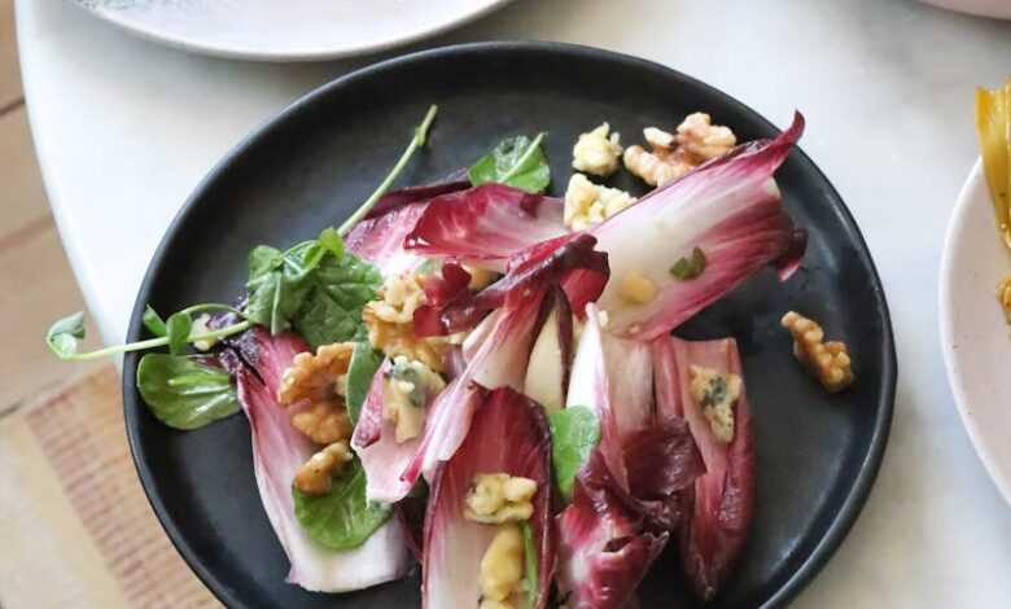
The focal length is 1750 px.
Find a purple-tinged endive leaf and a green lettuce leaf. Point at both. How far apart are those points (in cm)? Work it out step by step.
Purple-tinged endive leaf: at (721, 459), depth ≈ 54.6 cm
Green lettuce leaf: at (185, 390), depth ≈ 57.2 cm
Gap across the image ≈ 17.3 cm
Depth gap = 57.2 - 54.6 = 2.6 cm
Total distance = √(gap across the image² + depth gap²) = √(17.3² + 2.6²) = 17.5 cm
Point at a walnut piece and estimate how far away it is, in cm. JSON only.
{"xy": [678, 149], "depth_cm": 58.9}
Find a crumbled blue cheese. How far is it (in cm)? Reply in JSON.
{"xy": [408, 395], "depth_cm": 53.8}
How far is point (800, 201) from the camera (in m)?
0.589
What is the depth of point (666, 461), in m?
0.526
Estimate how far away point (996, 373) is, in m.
0.549
